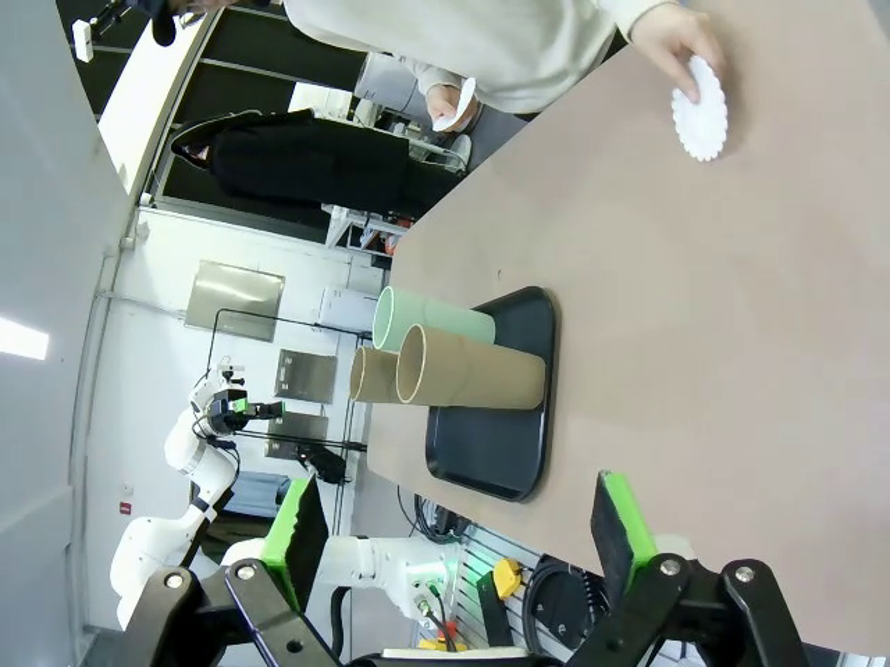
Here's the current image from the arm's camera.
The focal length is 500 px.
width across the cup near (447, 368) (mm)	70
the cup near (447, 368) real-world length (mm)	166
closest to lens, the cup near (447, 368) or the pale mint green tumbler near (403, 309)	cup
